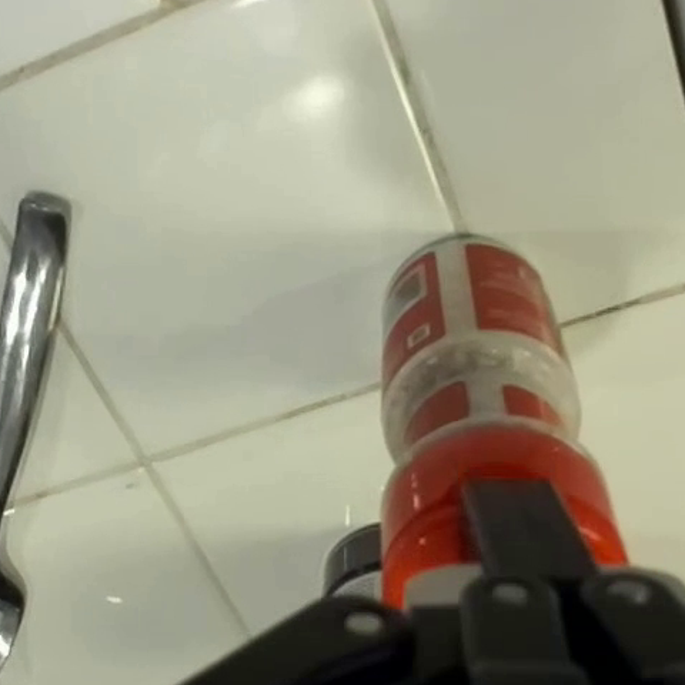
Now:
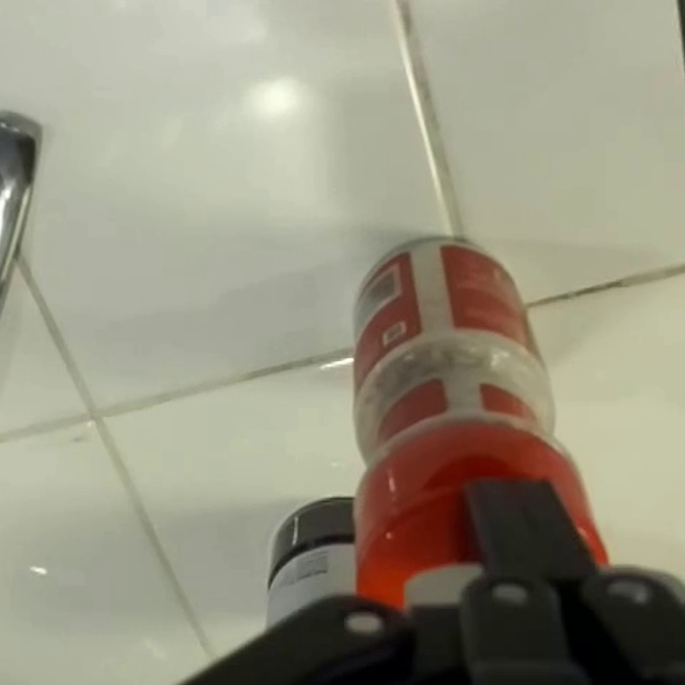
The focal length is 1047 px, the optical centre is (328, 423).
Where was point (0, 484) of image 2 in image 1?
[63, 530]
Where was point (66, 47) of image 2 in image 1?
[85, 127]
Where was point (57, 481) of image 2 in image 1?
[115, 525]
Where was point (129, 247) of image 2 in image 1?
[161, 305]
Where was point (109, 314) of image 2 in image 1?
[148, 368]
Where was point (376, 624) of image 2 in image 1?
on the gripper
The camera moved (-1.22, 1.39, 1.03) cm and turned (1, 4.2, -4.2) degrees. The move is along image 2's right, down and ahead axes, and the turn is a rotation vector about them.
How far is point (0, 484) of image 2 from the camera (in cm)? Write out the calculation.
In image 1: (63, 530)
Lens distortion: small
Corrected for the turn = (63, 530) rotated by (-1, -4.2, 4.2) degrees = (-29, 528)
Parallax in y = 528 − 484 = 44 px
Pixels from centre = 528 − 423 = 105 px
Depth = (focal length × move down − pixels from centre × move ahead) / parallax = (1047 × 1.39 − 105 × 1.03) / 44 = (1455.33 − 108.15) / 44 = 1347.18 / 44 = 30.6 cm
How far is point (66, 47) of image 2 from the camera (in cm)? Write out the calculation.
In image 1: (85, 127)
Lens distortion: small
Corrected for the turn = (85, 127) rotated by (-1, -4.2, 4.2) degrees = (26, 121)
Parallax in y = 121 − 47 = 74 px
Pixels from centre = 121 − 423 = -302 px
Depth = (focal length × move down − pixels from centre × move ahead) / parallax = (1047 × 1.39 − (-302) × 1.03) / 74 = (1455.33 − (-311.06)) / 74 = 1766.39 / 74 = 23.9 cm
